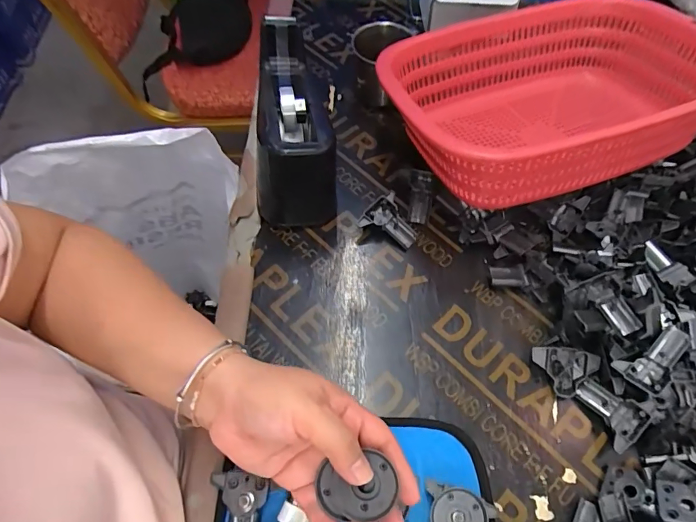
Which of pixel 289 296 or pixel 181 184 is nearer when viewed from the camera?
pixel 289 296

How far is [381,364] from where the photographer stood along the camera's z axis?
1.334 feet

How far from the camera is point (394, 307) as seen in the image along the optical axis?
0.43 meters

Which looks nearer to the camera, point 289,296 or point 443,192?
point 289,296

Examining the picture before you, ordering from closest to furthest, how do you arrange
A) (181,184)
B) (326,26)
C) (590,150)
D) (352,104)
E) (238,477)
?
(238,477) < (590,150) < (352,104) < (326,26) < (181,184)

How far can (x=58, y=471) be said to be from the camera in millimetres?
237

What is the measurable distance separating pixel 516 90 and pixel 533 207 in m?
0.18

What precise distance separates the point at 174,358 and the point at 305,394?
9.2 cm

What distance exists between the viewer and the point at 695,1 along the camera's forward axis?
0.64 m

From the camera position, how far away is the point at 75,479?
0.802ft

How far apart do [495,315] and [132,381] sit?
318 mm

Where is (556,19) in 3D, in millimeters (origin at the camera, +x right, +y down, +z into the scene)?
(252, -287, 535)

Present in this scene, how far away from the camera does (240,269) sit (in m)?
0.46

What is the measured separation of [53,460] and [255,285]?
23.7 centimetres

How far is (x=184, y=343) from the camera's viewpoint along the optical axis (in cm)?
29.6

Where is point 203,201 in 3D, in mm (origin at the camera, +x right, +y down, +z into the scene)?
(-276, -112, 899)

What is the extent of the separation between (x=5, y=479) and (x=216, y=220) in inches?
30.02

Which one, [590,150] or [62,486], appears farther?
[590,150]

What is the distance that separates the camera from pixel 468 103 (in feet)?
1.84

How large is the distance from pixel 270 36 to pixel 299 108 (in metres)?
0.10

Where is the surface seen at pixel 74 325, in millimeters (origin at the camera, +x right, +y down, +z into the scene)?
(-189, 47, 324)

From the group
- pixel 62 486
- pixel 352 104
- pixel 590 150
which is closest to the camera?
pixel 62 486

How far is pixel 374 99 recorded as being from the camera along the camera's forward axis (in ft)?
1.95
